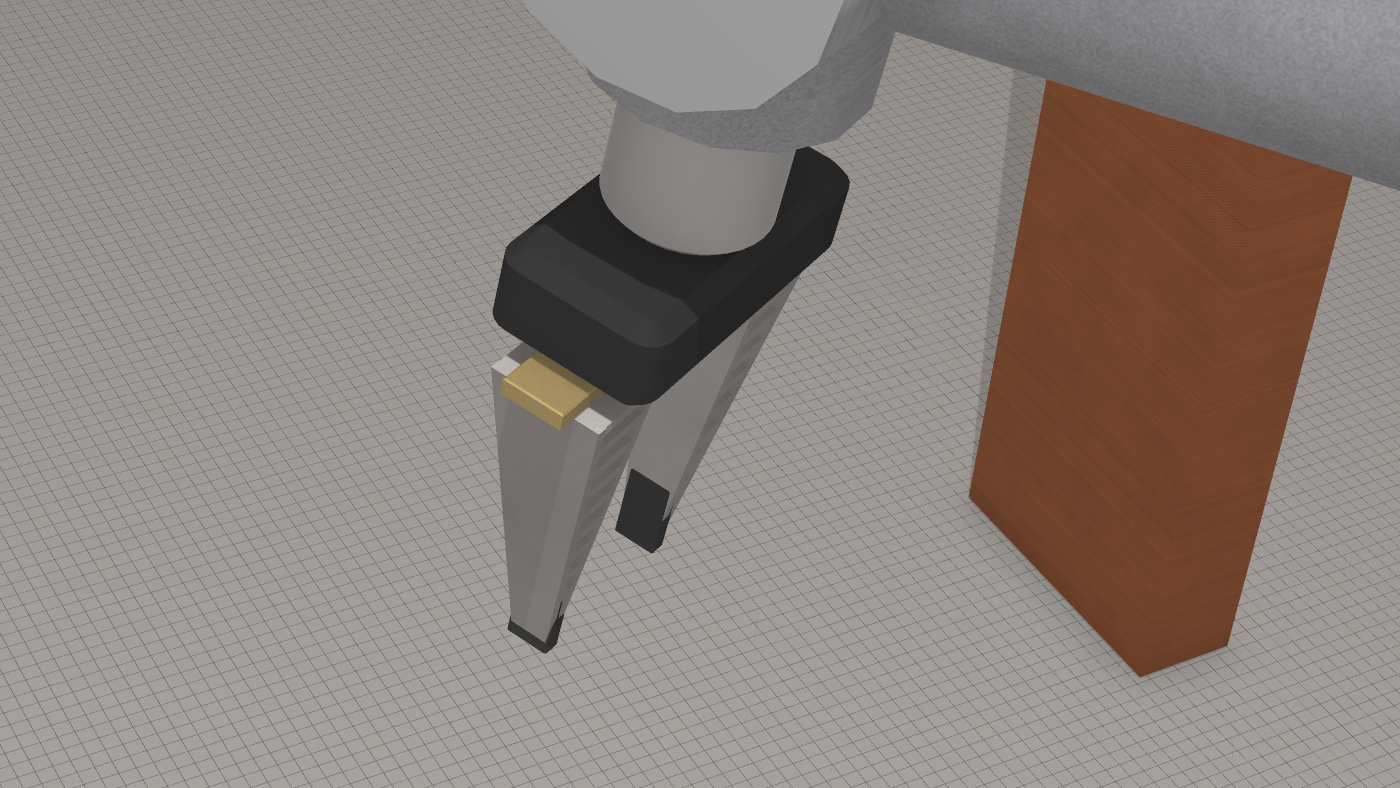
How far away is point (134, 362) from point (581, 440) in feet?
6.38

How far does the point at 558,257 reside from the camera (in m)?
0.76

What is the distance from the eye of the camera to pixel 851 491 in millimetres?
2602

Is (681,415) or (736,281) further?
(681,415)

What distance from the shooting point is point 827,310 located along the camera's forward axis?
2815mm

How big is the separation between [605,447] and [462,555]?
5.646 ft

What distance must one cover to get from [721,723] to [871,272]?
660mm

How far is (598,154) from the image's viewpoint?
3.00 meters

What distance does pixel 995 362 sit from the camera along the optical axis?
251.1 cm

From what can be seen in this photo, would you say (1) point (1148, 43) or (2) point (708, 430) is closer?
(1) point (1148, 43)

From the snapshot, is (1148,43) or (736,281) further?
(736,281)

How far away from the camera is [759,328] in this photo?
0.85 metres

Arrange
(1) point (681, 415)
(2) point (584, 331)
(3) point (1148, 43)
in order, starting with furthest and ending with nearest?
(1) point (681, 415) → (2) point (584, 331) → (3) point (1148, 43)

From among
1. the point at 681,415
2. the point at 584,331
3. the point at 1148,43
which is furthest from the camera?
the point at 681,415

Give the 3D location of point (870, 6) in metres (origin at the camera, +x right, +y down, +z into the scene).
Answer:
(0.039, -0.088, 0.668)

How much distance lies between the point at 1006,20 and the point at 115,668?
1801mm

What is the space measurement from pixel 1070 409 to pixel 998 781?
1.040 feet

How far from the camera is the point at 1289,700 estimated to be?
95.91 inches

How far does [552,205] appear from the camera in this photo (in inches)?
114.77

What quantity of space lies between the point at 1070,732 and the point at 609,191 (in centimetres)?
167.7

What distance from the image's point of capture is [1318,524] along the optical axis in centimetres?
262.3

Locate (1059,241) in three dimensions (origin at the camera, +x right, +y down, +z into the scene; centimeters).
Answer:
(29.1, -12.3, 238.1)

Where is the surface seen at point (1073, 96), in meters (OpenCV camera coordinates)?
(0.294, -0.234, 2.314)
